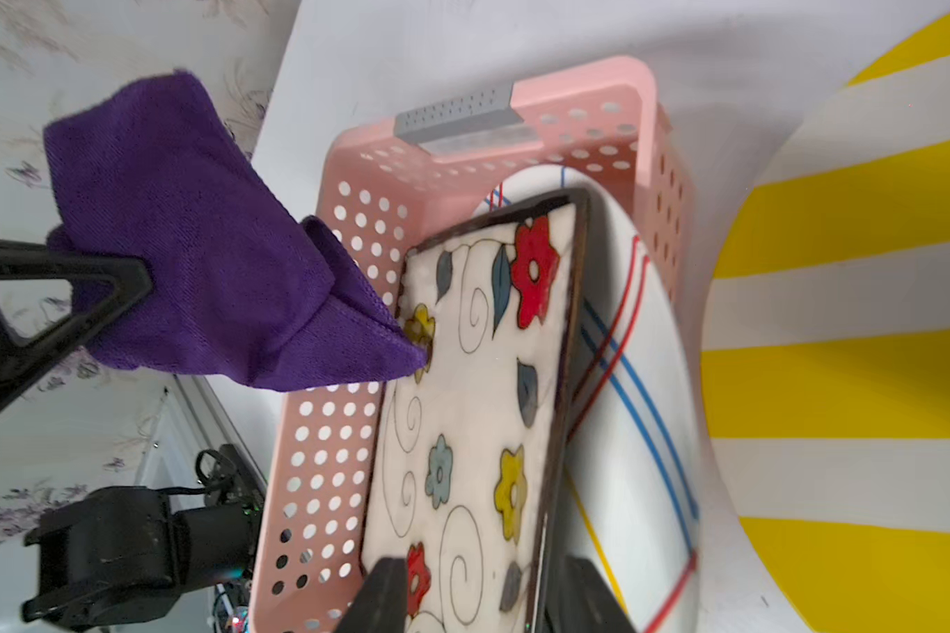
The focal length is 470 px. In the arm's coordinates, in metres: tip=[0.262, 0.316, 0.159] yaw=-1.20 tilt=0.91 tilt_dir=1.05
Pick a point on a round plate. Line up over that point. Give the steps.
Round plate: at (625, 519)
Spot straight below the gripper: (615, 524)
Offset right in the image ≈ 0.003 m
Offset up in the image ≈ 0.002 m
Image right, in the arm's axes = (cos(yaw), sin(yaw)) = (cos(-1.20), sin(-1.20)) = (0.362, -0.932)
Image up, in the arm's axes = (-sin(yaw), cos(yaw)) = (0.932, 0.362)
Move = offset right × image right + offset up × image up = 0.003 × (0.362, -0.932) + 0.002 × (0.932, 0.362) = (0.003, -0.002) m
New position = tip + move = (0.262, 0.316) + (0.003, -0.002) = (0.265, 0.314) m
Distance to move = √(0.003² + (-0.002)²) = 0.004 m
Lined up already (within 0.02 m)? 0.004 < 0.02, so yes
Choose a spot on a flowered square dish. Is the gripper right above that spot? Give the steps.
Flowered square dish: at (467, 462)
Spot straight below the gripper: (615, 524)
Offset right in the image ≈ -0.081 m
Offset up in the image ≈ 0.011 m
Image right, in the arm's axes = (cos(yaw), sin(yaw)) = (cos(-1.20), sin(-1.20)) = (0.362, -0.932)
Image up, in the arm's axes = (-sin(yaw), cos(yaw)) = (0.932, 0.362)
Move = offset right × image right + offset up × image up = -0.081 × (0.362, -0.932) + 0.011 × (0.932, 0.362) = (-0.019, 0.079) m
New position = tip + move = (0.262, 0.316) + (-0.019, 0.079) = (0.243, 0.395) m
Distance to move = √((-0.019)² + 0.079²) = 0.081 m
Lined up (within 0.02 m)? 0.081 ≥ 0.02, so no
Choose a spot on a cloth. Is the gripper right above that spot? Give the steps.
Cloth: at (263, 308)
Spot straight below the gripper: (615, 524)
Offset right in the image ≈ -0.168 m
Offset up in the image ≈ 0.080 m
Image right, in the arm's axes = (cos(yaw), sin(yaw)) = (cos(-1.20), sin(-1.20)) = (0.362, -0.932)
Image up, in the arm's axes = (-sin(yaw), cos(yaw)) = (0.932, 0.362)
Move = offset right × image right + offset up × image up = -0.168 × (0.362, -0.932) + 0.080 × (0.932, 0.362) = (0.014, 0.186) m
New position = tip + move = (0.262, 0.316) + (0.014, 0.186) = (0.276, 0.502) m
Distance to move = √(0.014² + 0.186²) = 0.187 m
Lined up (within 0.02 m)? 0.187 ≥ 0.02, so no
